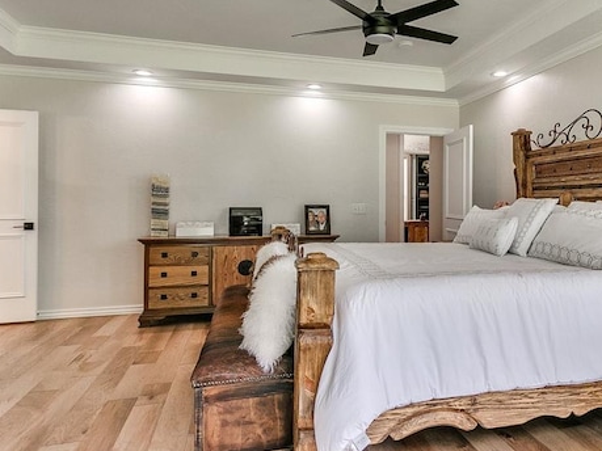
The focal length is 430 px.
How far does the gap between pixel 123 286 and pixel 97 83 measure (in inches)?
81.0

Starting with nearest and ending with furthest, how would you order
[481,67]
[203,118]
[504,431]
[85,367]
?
[504,431] < [85,367] < [481,67] < [203,118]

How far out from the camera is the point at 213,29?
12.2ft

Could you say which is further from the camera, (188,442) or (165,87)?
(165,87)

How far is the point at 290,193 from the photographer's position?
15.8ft

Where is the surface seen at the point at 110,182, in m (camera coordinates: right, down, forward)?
(-1.89, -0.45, 4.53)

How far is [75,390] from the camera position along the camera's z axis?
2.81m

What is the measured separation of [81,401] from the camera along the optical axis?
265cm

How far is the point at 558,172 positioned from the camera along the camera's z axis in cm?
324

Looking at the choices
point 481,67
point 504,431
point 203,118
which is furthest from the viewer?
point 203,118

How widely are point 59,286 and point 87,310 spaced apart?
1.13ft

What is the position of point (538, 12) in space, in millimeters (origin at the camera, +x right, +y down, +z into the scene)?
(1835, -1650, 3044)

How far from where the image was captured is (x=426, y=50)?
13.1ft

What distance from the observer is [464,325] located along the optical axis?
5.61 feet

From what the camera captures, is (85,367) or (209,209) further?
(209,209)

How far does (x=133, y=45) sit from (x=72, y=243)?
2.01m

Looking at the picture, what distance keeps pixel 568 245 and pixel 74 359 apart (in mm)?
3405

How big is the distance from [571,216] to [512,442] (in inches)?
53.2

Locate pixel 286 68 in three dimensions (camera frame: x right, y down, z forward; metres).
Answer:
(-0.14, -1.61, 4.34)

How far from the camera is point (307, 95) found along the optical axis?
4771 millimetres

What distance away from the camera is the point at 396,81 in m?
4.55

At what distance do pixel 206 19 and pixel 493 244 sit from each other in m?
2.86

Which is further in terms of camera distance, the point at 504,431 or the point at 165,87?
the point at 165,87
